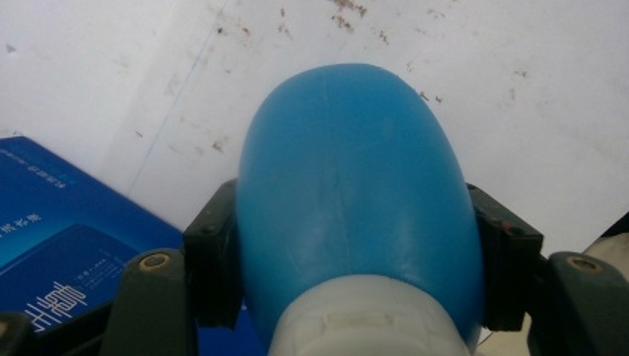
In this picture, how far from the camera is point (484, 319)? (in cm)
7.9
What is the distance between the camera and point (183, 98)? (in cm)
21.9
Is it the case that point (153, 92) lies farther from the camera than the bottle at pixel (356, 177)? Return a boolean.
true
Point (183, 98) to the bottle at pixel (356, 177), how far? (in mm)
182
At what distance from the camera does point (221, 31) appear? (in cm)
20.5
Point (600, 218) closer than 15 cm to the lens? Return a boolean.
false
